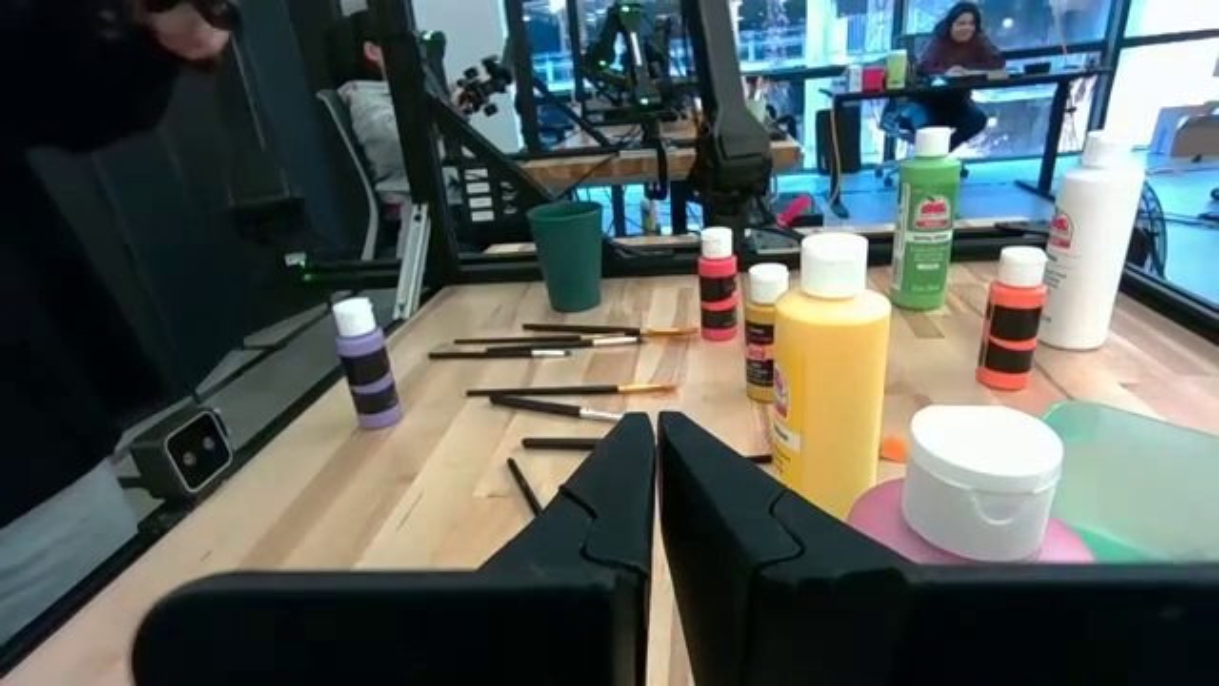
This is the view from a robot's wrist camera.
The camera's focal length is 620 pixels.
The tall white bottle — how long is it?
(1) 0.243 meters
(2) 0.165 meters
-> (2)
